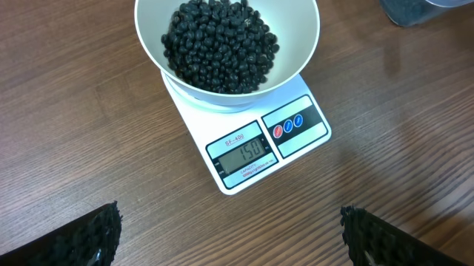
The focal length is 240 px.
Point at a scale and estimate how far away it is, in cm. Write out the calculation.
Pixel: (252, 137)
Edge pixels: (192, 136), (301, 78)
Size in pixels = sqrt((301 - 192)**2 + (136 - 78)**2) = 123 px
True size ~ 14.9 cm
Depth = focal length * true size / size in pixels = 240 * 14.9 / 123 = 29.1 cm
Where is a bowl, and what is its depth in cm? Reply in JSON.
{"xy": [290, 17], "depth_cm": 26.3}
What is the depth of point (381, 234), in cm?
7.6
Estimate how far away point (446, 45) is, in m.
0.362
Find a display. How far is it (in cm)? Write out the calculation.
Pixel: (250, 151)
Edge pixels: (222, 166), (261, 145)
Size in pixels = sqrt((261 - 222)**2 + (166 - 145)**2) = 44 px
True size ~ 5.0 cm
Depth = focal length * true size / size in pixels = 240 * 5.0 / 44 = 27.3 cm
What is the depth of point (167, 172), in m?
0.277
